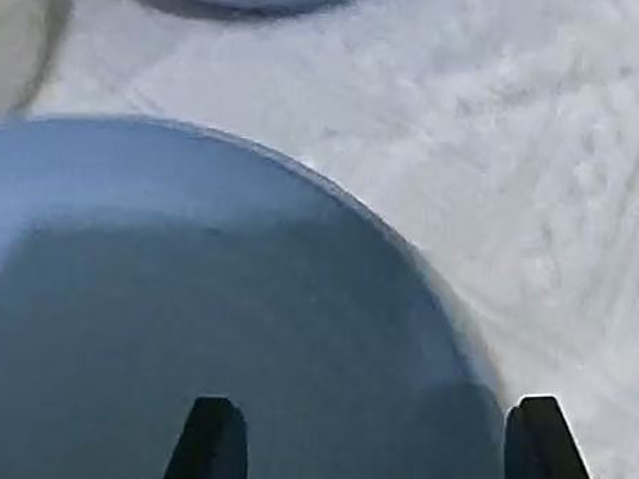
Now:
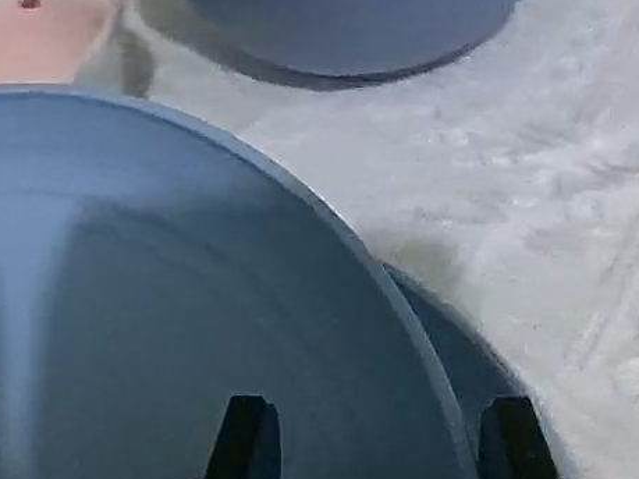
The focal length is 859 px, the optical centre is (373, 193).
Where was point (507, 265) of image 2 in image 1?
[413, 176]
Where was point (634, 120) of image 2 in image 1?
[537, 49]
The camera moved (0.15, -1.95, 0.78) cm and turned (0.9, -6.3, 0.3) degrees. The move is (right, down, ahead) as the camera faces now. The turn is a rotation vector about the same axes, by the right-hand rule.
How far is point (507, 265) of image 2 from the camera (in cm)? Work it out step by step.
Match in image 1: (413, 176)
Lens distortion: small
With the camera's turn undone = (413, 176) rotated by (-0.9, 6.3, -0.3) degrees = (508, 189)
Disparity in y = 189 - 265 = -76 px
Pixels from centre = 189 - 193 = -4 px
Depth = (focal length · move down - pixels from centre · move ahead) / disparity = (859 · (-1.95) - (-4) · 0.78) / (-76) = (-1675.05 - (-3.12)) / (-76) = -1671.93 / (-76) = 22.0 cm
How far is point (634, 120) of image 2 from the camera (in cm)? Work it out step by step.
Match in image 1: (537, 49)
Lens distortion: too large to triangulate
Estimated depth ≈ 24.7 cm
